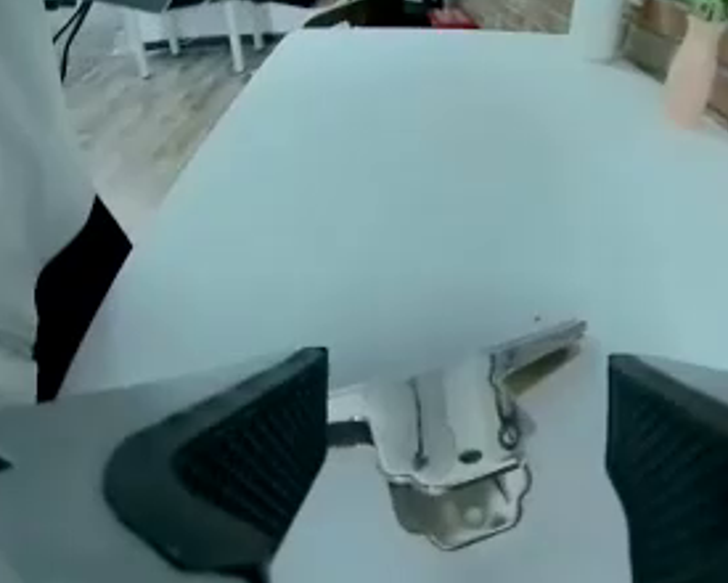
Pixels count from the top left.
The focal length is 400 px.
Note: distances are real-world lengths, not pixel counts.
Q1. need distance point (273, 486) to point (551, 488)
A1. I'd say 5.2 in.

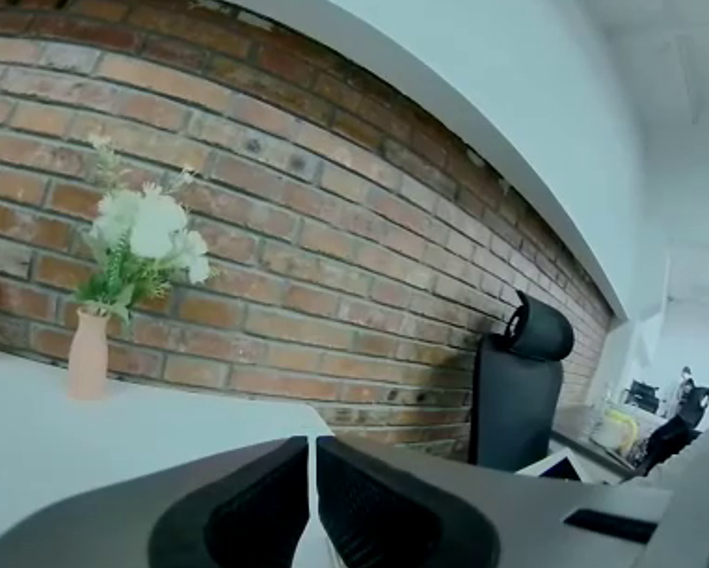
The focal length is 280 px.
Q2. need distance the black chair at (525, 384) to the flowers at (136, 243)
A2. I'd say 36.3 in.

